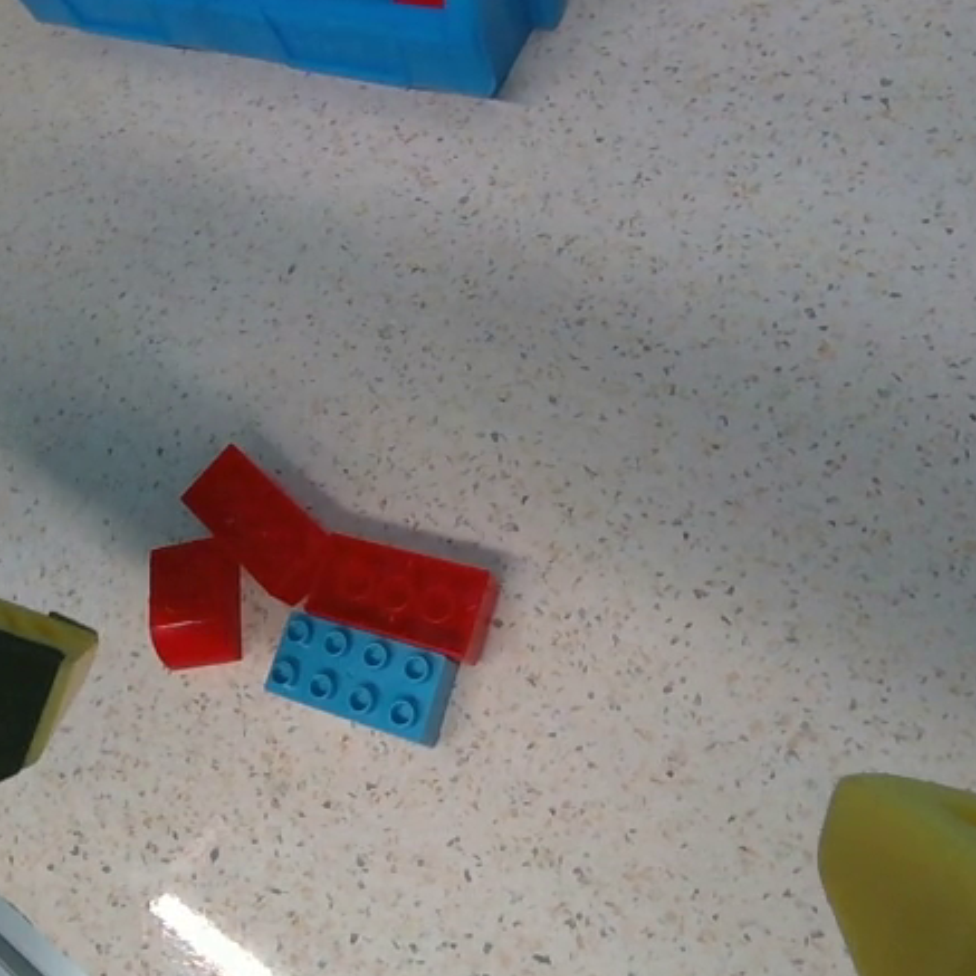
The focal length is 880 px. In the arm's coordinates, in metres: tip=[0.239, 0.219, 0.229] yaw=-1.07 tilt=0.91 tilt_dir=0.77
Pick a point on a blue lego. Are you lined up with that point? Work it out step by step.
Blue lego: at (387, 686)
Where the gripper would land if lowered straight down: (606, 849)
Error right in the picture ≈ -0.067 m
Error up in the picture ≈ 0.054 m
Picture right, in the arm's axes = (cos(yaw), sin(yaw)) = (cos(-1.07), sin(-1.07)) = (0.480, -0.877)
Picture up, in the arm's axes = (-sin(yaw), cos(yaw)) = (0.877, 0.480)
Move = error right × picture right + error up × picture up = -0.067 × (0.480, -0.877) + 0.054 × (0.877, 0.480) = (0.015, 0.085) m
New position = tip + move = (0.239, 0.219) + (0.015, 0.085) = (0.254, 0.304) m
Length of the move = √(0.015² + 0.085²) = 0.086 m
Lined up (within 0.02 m)? 0.086 ≥ 0.02, so no
